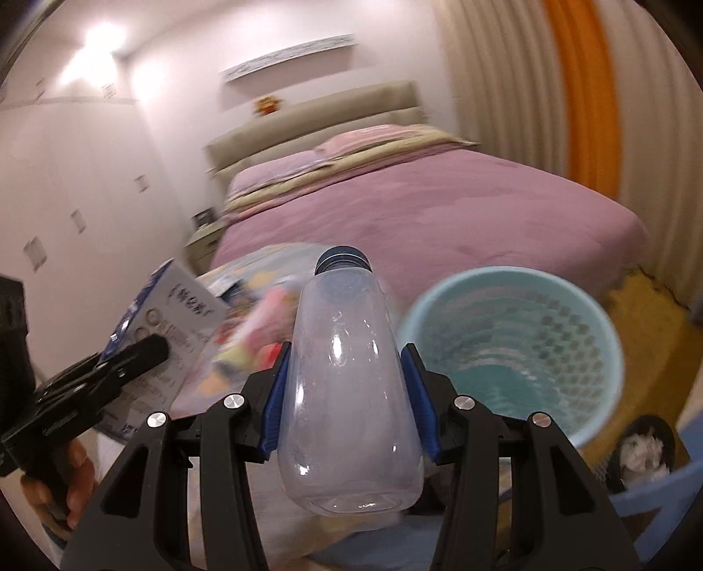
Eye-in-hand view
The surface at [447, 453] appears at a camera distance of 6 cm.
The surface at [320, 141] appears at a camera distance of 196 cm.
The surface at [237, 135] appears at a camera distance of 183 cm.
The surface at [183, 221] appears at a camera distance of 216 cm.
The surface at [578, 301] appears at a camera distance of 27 cm.
